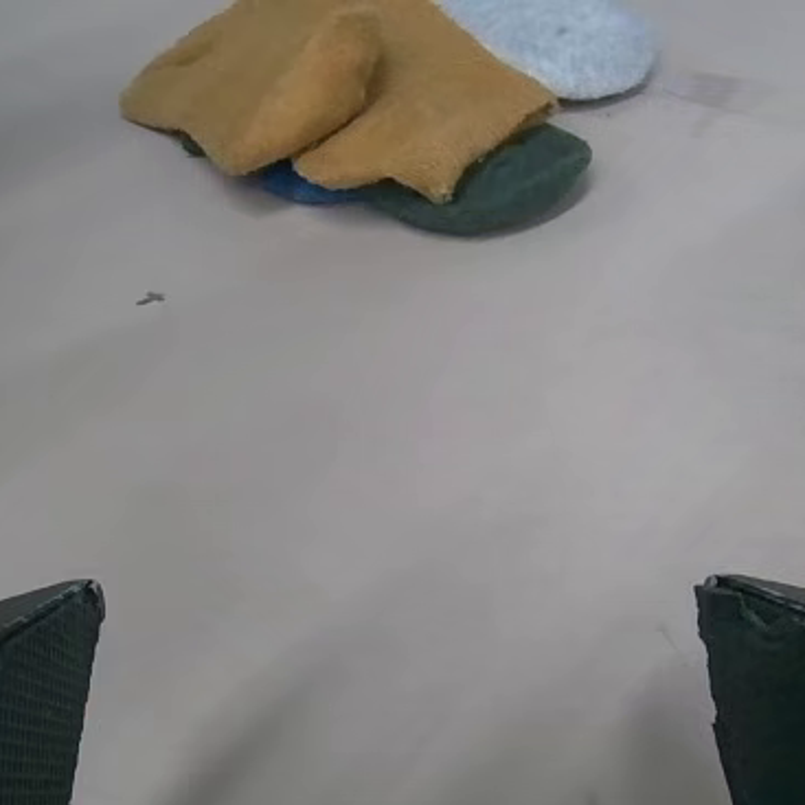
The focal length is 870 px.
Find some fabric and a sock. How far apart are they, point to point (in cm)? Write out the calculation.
Fabric: at (360, 88), depth ≈ 27.9 cm
Sock: at (516, 185), depth ≈ 25.4 cm
Gap across the image ≈ 6.1 cm
Depth gap = 27.9 − 25.4 = 2.5 cm
Distance = √(gap across the image² + depth gap²) = √(6.1² + 2.5²) = 6.6 cm
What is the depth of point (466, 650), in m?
0.162
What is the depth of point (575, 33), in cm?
31.3
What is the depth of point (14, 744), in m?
0.075
